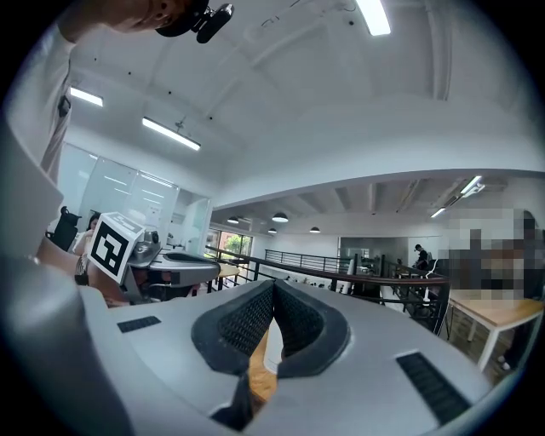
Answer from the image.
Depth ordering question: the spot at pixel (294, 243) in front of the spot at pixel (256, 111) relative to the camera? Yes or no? no
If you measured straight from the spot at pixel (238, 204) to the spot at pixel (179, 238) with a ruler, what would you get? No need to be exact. 3.9 m
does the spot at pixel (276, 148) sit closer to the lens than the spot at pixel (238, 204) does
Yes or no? yes
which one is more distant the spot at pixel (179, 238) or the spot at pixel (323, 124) the spot at pixel (179, 238)
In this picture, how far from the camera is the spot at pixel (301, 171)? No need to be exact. 2.0 m
